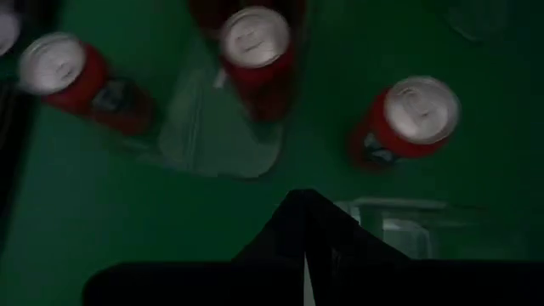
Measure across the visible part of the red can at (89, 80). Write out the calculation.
Real size ≈ 5.8 cm
Endpoints: (73, 113), (102, 57)
Size in pixels = √((102 − 73)² + (113 − 57)²) = 63 px
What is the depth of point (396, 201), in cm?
31.8
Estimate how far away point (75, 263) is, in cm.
31.7
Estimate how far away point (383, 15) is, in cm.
36.6
